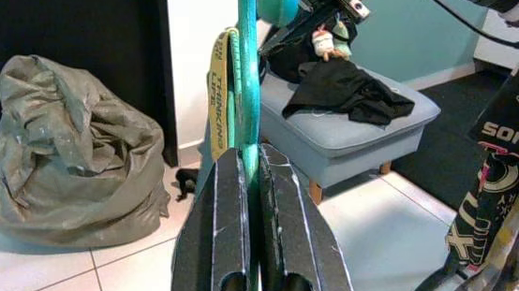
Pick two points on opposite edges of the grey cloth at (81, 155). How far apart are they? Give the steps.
Physical size: about 48.0 cm
Edges: (66, 246), (94, 78)
Size in the image = sqrt((94 - 66)^2 + (246 - 78)^2) = 170 px
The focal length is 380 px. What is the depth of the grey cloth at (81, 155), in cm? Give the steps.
Distance = focal length * physical size / size in the image = 380 * 48.0 / 170 = 107.3 cm
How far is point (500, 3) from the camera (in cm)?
33.8
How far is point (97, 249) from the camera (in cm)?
109.0
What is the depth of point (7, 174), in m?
0.993
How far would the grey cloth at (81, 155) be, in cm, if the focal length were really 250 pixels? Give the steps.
Distance = focal length * physical size / size in the image = 250 * 48.0 / 170 = 70.6 cm
